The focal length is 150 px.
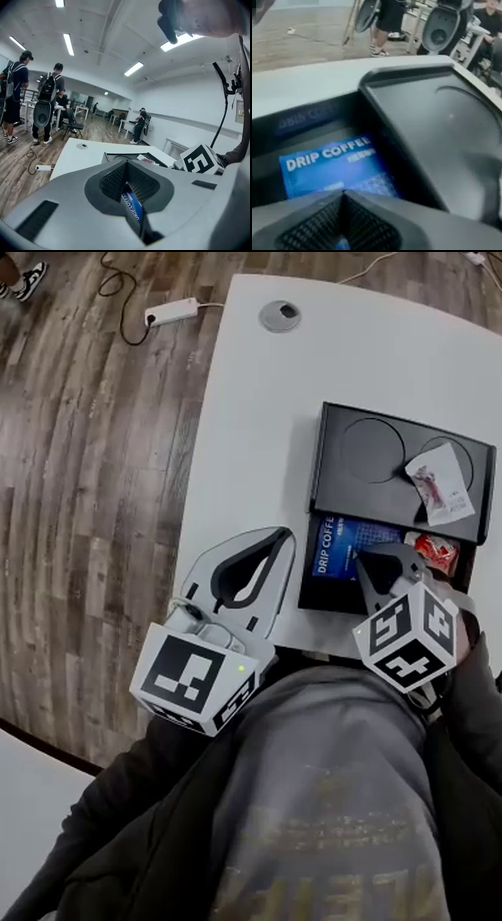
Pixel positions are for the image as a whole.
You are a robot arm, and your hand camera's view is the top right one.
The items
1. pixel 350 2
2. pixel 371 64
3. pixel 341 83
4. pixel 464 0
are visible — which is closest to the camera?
pixel 341 83

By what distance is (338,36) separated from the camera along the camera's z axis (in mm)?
2337

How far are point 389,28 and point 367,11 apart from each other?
0.32 meters

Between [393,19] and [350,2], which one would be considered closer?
[393,19]

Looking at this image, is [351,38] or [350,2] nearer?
[351,38]

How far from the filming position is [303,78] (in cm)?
23.0

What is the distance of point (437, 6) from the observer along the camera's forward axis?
47.55 inches

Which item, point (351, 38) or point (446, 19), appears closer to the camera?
point (446, 19)

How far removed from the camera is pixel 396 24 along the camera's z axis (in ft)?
5.29

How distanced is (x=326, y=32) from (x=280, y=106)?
281.2cm

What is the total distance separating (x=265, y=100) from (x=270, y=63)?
1.84 metres

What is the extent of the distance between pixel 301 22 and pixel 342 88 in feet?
11.43

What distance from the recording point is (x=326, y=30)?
242.5cm

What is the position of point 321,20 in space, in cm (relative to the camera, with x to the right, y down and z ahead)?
(-116.6, -234.6, 282.1)

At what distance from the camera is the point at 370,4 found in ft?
4.78

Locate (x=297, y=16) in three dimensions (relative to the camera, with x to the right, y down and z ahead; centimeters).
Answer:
(-183.4, -267.0, 288.3)

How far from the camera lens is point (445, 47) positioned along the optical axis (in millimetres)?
1479

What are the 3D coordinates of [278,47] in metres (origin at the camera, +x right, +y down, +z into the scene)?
(-1.392, -1.142, 1.758)

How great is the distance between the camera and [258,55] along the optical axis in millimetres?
1533

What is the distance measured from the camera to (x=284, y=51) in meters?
1.70

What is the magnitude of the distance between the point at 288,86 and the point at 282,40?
8.175 feet

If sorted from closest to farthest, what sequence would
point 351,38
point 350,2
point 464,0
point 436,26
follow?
point 464,0
point 436,26
point 351,38
point 350,2

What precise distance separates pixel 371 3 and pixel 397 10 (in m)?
0.30
